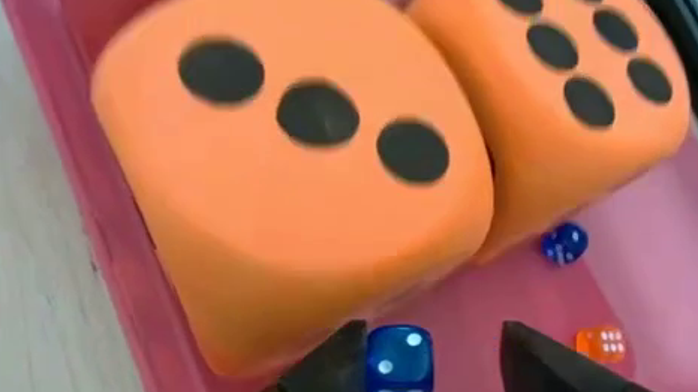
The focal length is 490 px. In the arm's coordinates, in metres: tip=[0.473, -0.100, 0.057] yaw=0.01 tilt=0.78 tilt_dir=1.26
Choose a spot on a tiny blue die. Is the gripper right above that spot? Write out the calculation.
Tiny blue die: pixel (399, 343)
Going straight down, the gripper lands at: (440, 343)
Error right in the image ≈ -0.010 m
Error up in the image ≈ -0.001 m
Image right, in the arm's axes = (cos(yaw), sin(yaw)) = (cos(0.01), sin(0.01)) = (1.000, 0.010)
Image up, in the arm's axes = (-sin(yaw), cos(yaw)) = (-0.010, 1.000)
Move = error right * image right + error up * image up = -0.010 * (1.000, 0.010) + (-0.001) * (-0.010, 1.000) = (-0.010, -0.001) m
Target = tip + move = (0.473, -0.100) + (-0.010, -0.001) = (0.463, -0.101) m
Distance to move = sqrt((-0.010)^2 + (-0.001)^2) = 0.010 m
Lined up (within 0.02 m)? 0.010 < 0.02, so yes
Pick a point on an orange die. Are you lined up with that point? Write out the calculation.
Orange die: pixel (601, 344)
Going straight down, the gripper lands at: (440, 343)
Error right in the image ≈ 0.094 m
Error up in the image ≈ 0.017 m
Image right, in the arm's axes = (cos(yaw), sin(yaw)) = (cos(0.01), sin(0.01)) = (1.000, 0.010)
Image up, in the arm's axes = (-sin(yaw), cos(yaw)) = (-0.010, 1.000)
Move = error right * image right + error up * image up = 0.094 * (1.000, 0.010) + 0.017 * (-0.010, 1.000) = (0.094, 0.018) m
Target = tip + move = (0.473, -0.100) + (0.094, 0.018) = (0.567, -0.082) m
Distance to move = sqrt(0.094^2 + 0.018^2) = 0.096 m
Lined up (within 0.02 m)? 0.096 >= 0.02, so no
